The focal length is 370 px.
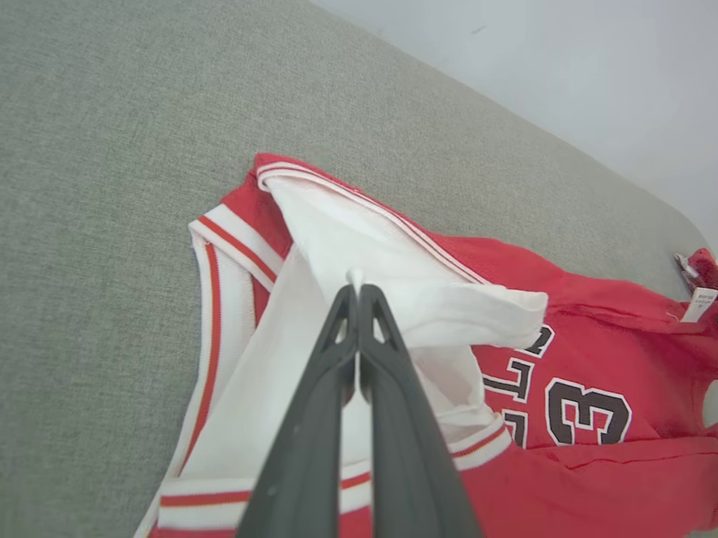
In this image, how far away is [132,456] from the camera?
13.0 centimetres

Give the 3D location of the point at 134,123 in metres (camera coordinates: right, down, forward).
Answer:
(-0.110, -0.071, 0.172)

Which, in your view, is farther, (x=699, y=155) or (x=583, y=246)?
(x=699, y=155)

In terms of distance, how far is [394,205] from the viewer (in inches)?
8.90

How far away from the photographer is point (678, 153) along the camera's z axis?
67.2cm

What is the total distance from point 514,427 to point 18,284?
24.2 centimetres

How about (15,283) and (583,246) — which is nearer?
(15,283)

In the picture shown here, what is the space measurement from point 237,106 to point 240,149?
31 mm

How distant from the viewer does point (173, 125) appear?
18.1cm

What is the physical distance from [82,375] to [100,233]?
5.7 centimetres

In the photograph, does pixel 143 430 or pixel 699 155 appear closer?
pixel 143 430

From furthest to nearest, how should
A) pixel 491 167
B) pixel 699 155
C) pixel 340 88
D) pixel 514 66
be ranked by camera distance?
pixel 699 155, pixel 514 66, pixel 491 167, pixel 340 88

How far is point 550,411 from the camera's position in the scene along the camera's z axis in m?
0.224

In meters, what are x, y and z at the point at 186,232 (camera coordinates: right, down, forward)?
(-0.078, -0.016, 0.164)

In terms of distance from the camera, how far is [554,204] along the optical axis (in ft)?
1.081

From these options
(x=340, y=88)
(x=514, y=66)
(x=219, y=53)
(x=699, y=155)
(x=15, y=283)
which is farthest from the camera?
(x=699, y=155)

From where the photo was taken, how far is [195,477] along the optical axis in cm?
13.1

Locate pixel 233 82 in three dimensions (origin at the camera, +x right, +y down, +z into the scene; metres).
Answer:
(-0.074, -0.111, 0.211)

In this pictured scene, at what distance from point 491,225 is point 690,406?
230 mm

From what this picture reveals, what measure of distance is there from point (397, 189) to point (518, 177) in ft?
0.477

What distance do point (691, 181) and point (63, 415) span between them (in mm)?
1028

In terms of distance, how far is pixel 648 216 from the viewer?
0.465m

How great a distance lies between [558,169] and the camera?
376mm
